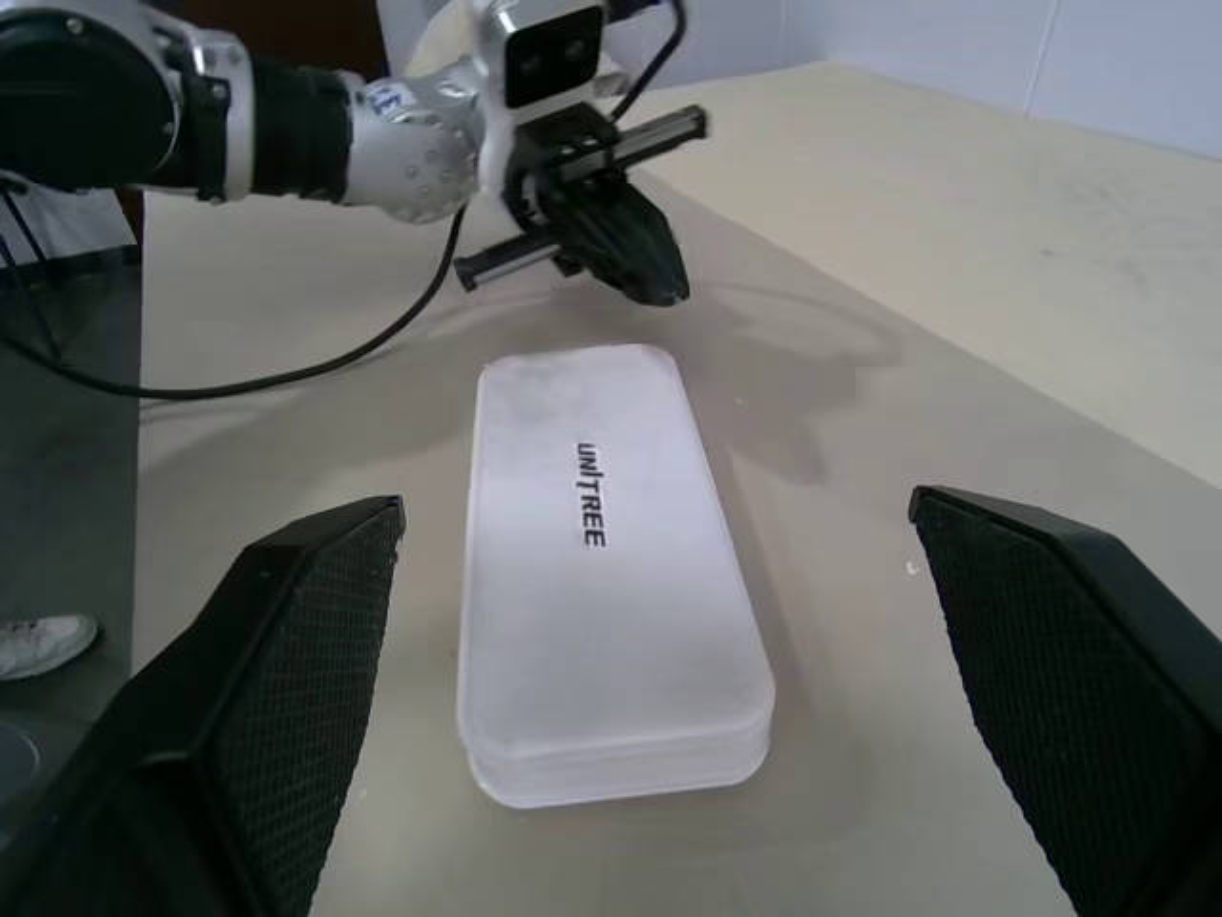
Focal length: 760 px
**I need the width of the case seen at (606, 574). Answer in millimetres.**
83 millimetres

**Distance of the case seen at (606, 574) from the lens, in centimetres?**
23.0 centimetres

